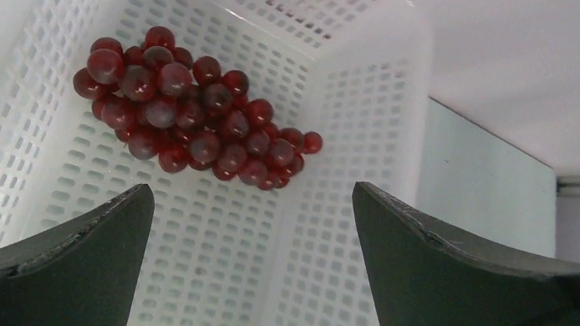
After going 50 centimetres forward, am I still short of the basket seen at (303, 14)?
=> No
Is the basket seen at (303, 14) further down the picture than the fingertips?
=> No
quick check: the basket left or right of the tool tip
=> right
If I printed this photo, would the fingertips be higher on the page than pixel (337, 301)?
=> Yes
